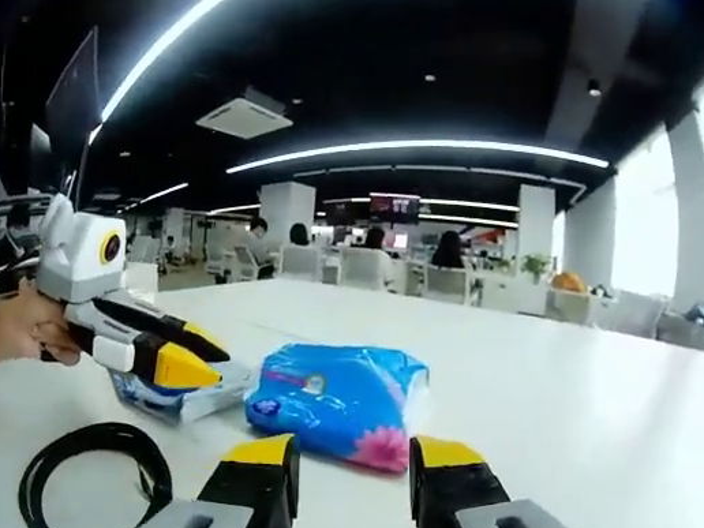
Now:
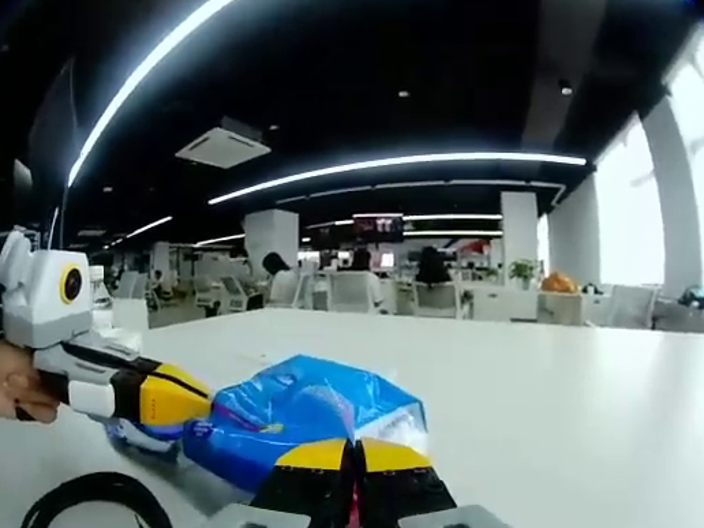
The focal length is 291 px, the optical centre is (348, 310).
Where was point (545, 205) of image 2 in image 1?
[563, 202]
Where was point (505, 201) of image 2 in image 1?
[523, 194]
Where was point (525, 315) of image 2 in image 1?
[534, 310]
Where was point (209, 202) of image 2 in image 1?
[227, 171]
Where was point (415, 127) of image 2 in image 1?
[439, 112]
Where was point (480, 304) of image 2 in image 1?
[489, 294]
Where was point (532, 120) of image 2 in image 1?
[558, 118]
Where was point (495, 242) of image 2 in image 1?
[510, 233]
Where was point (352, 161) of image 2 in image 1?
[374, 140]
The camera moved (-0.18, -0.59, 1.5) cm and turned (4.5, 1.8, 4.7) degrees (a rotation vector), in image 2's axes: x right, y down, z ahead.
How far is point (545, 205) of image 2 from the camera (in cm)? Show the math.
In image 1: (563, 202)
Lens distortion: too large to triangulate
Depth ≈ 444.7 cm
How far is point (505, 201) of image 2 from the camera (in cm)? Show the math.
In image 1: (523, 194)
Lens distortion: too large to triangulate
Depth ≈ 448.3 cm
